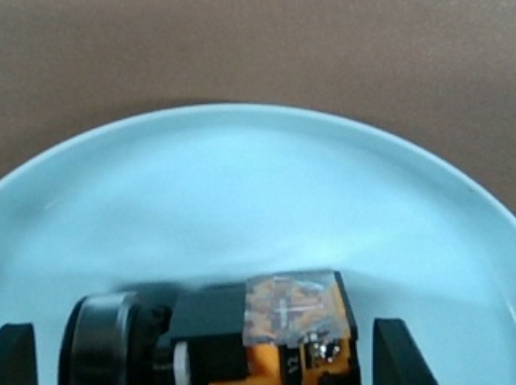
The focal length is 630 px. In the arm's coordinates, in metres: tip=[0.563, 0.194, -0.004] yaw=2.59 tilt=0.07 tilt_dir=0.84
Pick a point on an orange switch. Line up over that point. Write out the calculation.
Orange switch: pixel (258, 368)
Where the gripper would land: (207, 338)
Error right in the picture ≈ 0.013 m
Error up in the picture ≈ 0.011 m, ignoring height (the point only appears below the landing spot because of the viewpoint)
Picture right, in the arm's axes = (cos(yaw), sin(yaw)) = (cos(2.59), sin(2.59)) = (-0.852, 0.524)
Picture up, in the arm's axes = (-sin(yaw), cos(yaw)) = (-0.524, -0.852)
Move = error right * picture right + error up * picture up = 0.013 * (-0.852, 0.524) + 0.011 * (-0.524, -0.852) = (-0.017, -0.003) m
Target = tip + move = (0.563, 0.194) + (-0.017, -0.003) = (0.546, 0.191) m
Distance to move = sqrt((-0.017)^2 + (-0.003)^2) = 0.017 m
Lined up to begin with (within 0.02 m)? 0.017 < 0.02, so yes
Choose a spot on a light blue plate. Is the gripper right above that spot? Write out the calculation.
Light blue plate: pixel (258, 185)
Where the gripper would land: (207, 338)
Error right in the picture ≈ 0.014 m
Error up in the picture ≈ 0.042 m
Picture right, in the arm's axes = (cos(yaw), sin(yaw)) = (cos(2.59), sin(2.59)) = (-0.852, 0.524)
Picture up, in the arm's axes = (-sin(yaw), cos(yaw)) = (-0.524, -0.852)
Move = error right * picture right + error up * picture up = 0.014 * (-0.852, 0.524) + 0.042 * (-0.524, -0.852) = (-0.034, -0.028) m
Target = tip + move = (0.563, 0.194) + (-0.034, -0.028) = (0.529, 0.166) m
Distance to move = sqrt((-0.034)^2 + (-0.028)^2) = 0.044 m
Lined up (within 0.02 m)? 0.044 >= 0.02, so no
